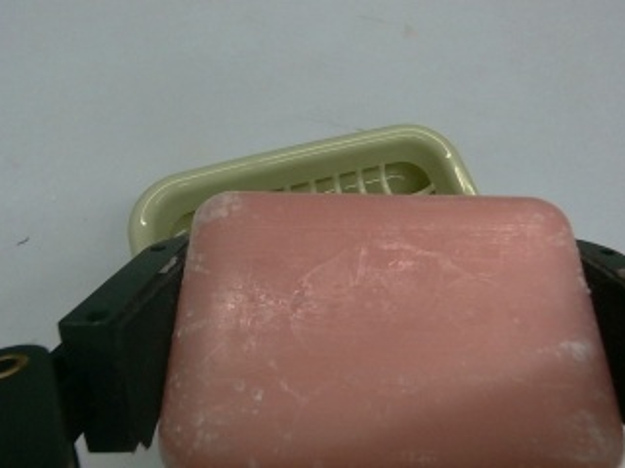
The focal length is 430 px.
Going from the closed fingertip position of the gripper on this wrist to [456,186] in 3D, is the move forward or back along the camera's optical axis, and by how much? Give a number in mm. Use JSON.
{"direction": "forward", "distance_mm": 45}

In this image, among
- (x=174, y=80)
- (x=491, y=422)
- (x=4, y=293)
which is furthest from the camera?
(x=174, y=80)

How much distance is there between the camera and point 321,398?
0.199ft

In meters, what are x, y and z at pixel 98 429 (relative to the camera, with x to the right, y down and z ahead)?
(-0.032, 0.030, 0.065)

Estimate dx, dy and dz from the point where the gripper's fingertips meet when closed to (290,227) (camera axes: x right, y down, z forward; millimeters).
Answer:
(-19, -9, -42)

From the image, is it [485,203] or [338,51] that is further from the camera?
[338,51]

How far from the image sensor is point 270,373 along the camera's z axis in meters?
0.062

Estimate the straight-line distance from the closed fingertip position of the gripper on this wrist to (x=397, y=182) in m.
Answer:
0.071

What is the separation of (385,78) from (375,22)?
0.130 ft

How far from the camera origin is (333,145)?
0.159 metres

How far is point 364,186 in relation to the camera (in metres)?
0.172

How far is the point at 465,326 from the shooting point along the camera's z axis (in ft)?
0.212

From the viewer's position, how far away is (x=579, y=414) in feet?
0.197

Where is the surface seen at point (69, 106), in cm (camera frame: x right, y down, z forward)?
(-11.0, -5.8, 19.6)

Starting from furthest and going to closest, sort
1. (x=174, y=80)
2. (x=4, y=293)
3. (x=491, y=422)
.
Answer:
1. (x=174, y=80)
2. (x=4, y=293)
3. (x=491, y=422)

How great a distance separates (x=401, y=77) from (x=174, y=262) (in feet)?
0.579

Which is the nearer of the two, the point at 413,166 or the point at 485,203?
the point at 485,203

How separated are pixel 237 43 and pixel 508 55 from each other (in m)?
0.147

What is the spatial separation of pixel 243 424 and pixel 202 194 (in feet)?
0.345

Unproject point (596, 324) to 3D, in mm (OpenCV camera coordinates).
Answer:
(48, 15, 69)

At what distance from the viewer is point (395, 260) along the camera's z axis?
69mm

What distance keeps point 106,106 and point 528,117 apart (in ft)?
0.672

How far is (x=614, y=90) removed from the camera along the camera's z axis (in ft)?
0.732

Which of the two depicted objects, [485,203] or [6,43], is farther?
[6,43]

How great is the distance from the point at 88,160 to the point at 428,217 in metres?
0.164

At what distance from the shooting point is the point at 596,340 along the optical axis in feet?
0.217

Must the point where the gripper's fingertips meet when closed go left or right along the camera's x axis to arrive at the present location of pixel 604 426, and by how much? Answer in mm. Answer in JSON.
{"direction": "right", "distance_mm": 28}
